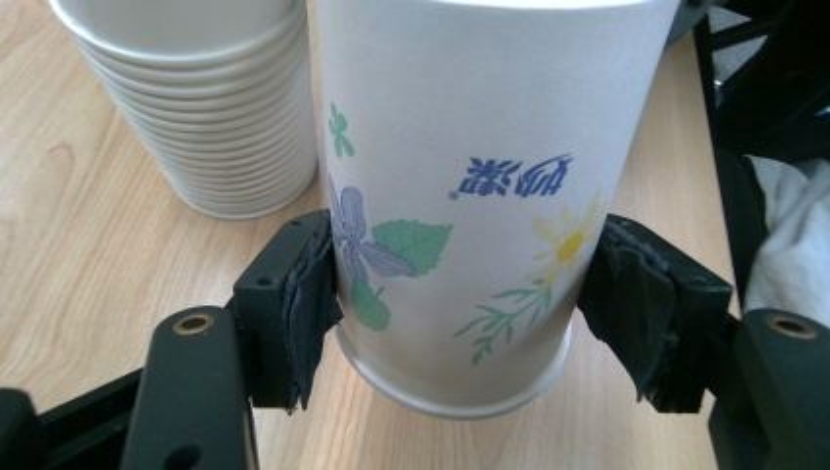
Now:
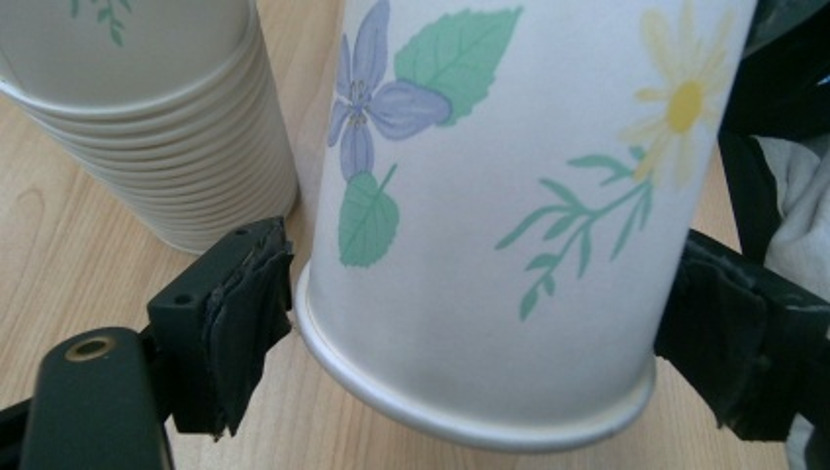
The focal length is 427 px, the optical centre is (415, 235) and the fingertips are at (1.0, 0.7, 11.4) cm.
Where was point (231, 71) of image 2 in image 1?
[275, 40]
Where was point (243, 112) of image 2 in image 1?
[280, 81]
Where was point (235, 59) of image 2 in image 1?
[280, 30]
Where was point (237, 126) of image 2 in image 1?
[272, 92]
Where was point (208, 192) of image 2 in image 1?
[236, 153]
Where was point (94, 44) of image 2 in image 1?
out of view
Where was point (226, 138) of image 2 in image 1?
[260, 102]
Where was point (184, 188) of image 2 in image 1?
[213, 146]
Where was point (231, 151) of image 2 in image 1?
[264, 116]
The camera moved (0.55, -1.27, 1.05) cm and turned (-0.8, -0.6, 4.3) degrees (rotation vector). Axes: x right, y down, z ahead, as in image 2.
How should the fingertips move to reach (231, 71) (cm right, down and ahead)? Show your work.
Same point in image 1: (275, 40)
Lens distortion: small
Corrected for the turn = (275, 40) rotated by (0.8, 0.6, -4.3) degrees = (265, 44)
Disparity in x = 265 - 231 = 34 px
Pixels from centre = 265 - 415 = -150 px
Depth = (focal length · move right - pixels from centre · move ahead) / disparity = (427 · 0.55 - (-150) · 1.05) / 34 = (234.85 - (-157.5)) / 34 = 392.35 / 34 = 11.5 cm
Right of the camera = (x - centre x) · depth / focal length = (231 - 415) · 11.5 / 427 = -5.0 cm
Down from the camera = (y - centre y) · depth / focal length = (71 - 235) · 11.5 / 427 = -4.4 cm
From the fingertips = (right, down, depth) - fingertips = (-5.0, -4.4, 11.5) - (1.0, 0.7, 11.4) = (-6.0, -5.1, 0.1) cm
Between the fingers? no
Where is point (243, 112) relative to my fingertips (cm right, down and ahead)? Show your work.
Same point in image 1: (280, 81)
Lens distortion: small
Corrected for the turn = (280, 81) rotated by (0.8, 0.6, -4.3) degrees = (273, 85)
Disparity in x = 273 - 243 = 30 px
Pixels from centre = 273 - 415 = -142 px
Depth = (focal length · move right - pixels from centre · move ahead) / disparity = (427 · 0.55 - (-142) · 1.05) / 30 = (234.85 - (-149.1)) / 30 = 383.95 / 30 = 12.8 cm
Right of the camera = (x - centre x) · depth / focal length = (243 - 415) · 12.8 / 427 = -5.2 cm
Down from the camera = (y - centre y) · depth / focal length = (112 - 235) · 12.8 / 427 = -3.7 cm
From the fingertips = (right, down, depth) - fingertips = (-5.2, -3.7, 12.8) - (1.0, 0.7, 11.4) = (-6.2, -4.4, 1.4) cm
Between the fingers? no
